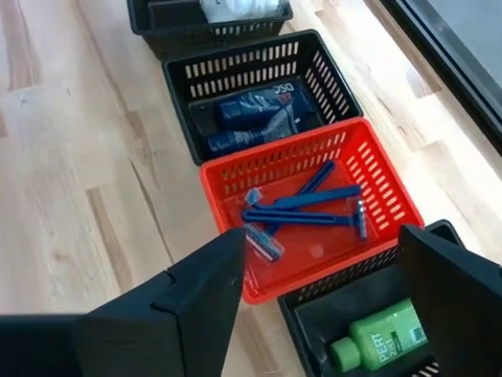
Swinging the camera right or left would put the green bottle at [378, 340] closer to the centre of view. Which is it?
right

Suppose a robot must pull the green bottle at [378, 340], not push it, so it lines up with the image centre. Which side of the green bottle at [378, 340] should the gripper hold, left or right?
left

